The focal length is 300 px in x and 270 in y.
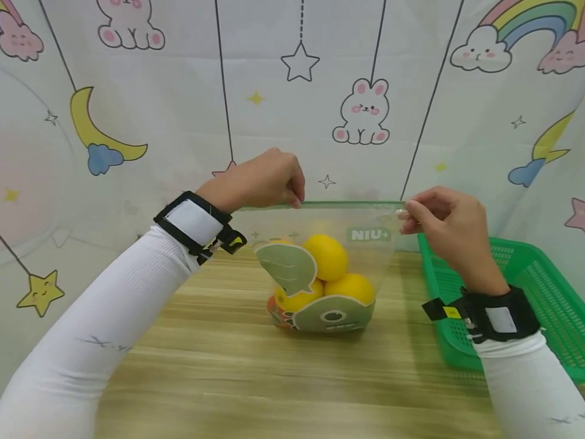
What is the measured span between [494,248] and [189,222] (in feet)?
2.383

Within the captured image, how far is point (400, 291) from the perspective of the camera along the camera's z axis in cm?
68.3

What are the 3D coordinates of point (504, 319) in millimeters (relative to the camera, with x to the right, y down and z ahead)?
(227, 119, 325)

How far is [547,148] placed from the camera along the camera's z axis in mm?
635

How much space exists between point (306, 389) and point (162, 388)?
229mm

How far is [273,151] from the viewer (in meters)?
0.375

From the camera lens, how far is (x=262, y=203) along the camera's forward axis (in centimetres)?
35.1

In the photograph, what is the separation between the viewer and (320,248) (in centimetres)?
49.9

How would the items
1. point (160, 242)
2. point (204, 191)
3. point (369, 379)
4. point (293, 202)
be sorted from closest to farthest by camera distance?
point (160, 242)
point (204, 191)
point (293, 202)
point (369, 379)

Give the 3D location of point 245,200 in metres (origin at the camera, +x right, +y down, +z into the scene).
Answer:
(-0.053, -0.024, 0.333)

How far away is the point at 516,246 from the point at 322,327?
511mm

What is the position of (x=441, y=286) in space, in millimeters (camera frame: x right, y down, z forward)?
(279, 139, 567)

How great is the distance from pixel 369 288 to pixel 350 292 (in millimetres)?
36

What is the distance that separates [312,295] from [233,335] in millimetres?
188

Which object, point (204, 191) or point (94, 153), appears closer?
point (204, 191)

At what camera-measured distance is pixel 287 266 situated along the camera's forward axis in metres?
0.464

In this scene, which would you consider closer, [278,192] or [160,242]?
[160,242]

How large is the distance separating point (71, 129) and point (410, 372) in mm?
788

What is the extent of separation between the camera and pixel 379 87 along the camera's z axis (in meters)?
0.572

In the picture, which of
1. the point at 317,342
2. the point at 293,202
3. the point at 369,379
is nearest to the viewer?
the point at 293,202

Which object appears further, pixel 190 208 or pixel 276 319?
pixel 276 319

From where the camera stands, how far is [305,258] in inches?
18.12

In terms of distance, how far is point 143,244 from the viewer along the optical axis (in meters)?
0.286
